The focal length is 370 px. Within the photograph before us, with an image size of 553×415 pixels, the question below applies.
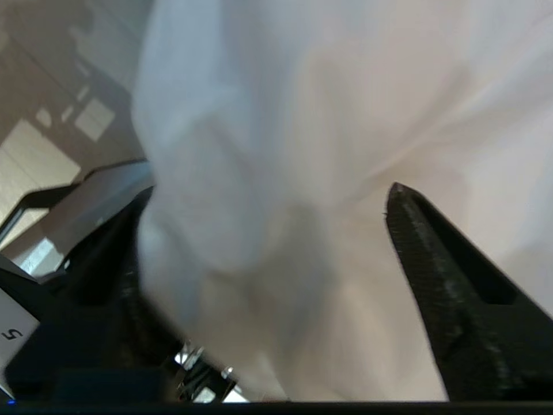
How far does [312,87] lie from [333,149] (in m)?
0.031

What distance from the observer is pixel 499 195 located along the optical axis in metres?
0.216

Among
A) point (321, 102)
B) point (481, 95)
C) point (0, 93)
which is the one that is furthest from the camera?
point (0, 93)

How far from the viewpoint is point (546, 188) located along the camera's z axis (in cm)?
21.5

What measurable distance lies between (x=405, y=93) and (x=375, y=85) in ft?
0.056

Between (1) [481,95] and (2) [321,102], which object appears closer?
(2) [321,102]

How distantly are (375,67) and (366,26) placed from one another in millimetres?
22

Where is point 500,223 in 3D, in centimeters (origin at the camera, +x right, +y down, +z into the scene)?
(12.7, 0.9, 21.9)

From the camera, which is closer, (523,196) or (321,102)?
(321,102)

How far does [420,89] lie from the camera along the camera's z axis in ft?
0.654

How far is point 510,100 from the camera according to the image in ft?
0.667

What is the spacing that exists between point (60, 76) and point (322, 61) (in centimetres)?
88.9

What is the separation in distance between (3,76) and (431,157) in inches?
40.17

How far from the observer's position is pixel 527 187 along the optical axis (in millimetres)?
215

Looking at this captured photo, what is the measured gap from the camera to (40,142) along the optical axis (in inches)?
33.32

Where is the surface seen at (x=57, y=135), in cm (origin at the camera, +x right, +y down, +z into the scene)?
(-52.1, -17.2, 84.5)

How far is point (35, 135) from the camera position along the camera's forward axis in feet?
2.769

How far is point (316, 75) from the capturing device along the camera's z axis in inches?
7.09

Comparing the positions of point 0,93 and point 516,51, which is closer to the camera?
point 516,51

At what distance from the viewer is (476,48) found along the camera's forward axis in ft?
0.645

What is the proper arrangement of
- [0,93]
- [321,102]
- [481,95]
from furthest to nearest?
[0,93] → [481,95] → [321,102]

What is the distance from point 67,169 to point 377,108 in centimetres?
86.2

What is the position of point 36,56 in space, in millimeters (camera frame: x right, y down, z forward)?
(-581, -366, 853)
